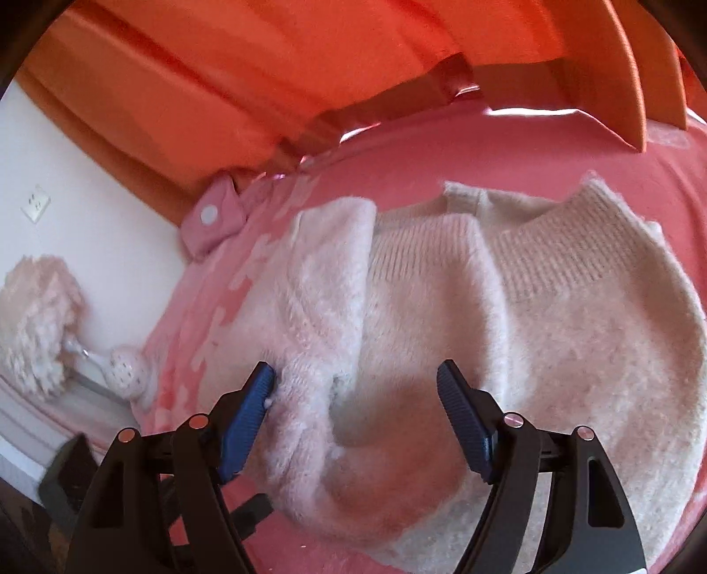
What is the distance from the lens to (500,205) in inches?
7.45

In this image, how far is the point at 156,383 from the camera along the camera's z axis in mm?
448

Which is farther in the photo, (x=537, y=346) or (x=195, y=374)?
(x=195, y=374)

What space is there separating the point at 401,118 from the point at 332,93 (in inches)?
4.83

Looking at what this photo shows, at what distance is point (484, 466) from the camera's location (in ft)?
0.21

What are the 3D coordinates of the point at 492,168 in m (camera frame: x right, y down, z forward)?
(0.136, -0.131, 0.227)

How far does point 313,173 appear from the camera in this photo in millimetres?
477

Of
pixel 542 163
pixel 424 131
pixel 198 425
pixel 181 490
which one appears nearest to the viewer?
pixel 181 490

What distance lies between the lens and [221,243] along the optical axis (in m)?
0.57

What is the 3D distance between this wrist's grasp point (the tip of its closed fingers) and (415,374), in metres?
0.05

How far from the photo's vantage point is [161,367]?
462mm

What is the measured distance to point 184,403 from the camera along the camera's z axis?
0.35 meters

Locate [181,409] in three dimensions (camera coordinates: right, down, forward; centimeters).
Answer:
(-27.9, 17.6, 34.9)

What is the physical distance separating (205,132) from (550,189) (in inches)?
21.77

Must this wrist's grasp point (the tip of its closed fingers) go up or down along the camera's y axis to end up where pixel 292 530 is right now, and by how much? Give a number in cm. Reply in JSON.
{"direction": "down", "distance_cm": 14.8}

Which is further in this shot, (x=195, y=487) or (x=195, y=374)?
(x=195, y=374)

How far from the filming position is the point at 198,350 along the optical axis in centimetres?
39.9

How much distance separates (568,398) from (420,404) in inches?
3.44

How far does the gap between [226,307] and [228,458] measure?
379mm

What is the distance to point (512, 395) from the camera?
126 millimetres

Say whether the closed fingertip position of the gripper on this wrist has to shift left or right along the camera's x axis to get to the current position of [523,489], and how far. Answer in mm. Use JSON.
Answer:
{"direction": "right", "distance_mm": 40}

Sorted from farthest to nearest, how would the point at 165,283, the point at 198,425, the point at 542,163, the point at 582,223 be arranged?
the point at 165,283 → the point at 542,163 → the point at 582,223 → the point at 198,425

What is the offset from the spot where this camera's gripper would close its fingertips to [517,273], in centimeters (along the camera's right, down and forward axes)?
(11.0, -5.4, 3.5)

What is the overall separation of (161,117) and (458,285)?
613 millimetres

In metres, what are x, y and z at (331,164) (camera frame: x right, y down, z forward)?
(-0.043, -0.241, 0.447)

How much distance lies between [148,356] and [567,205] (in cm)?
82.1

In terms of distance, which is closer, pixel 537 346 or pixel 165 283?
pixel 537 346
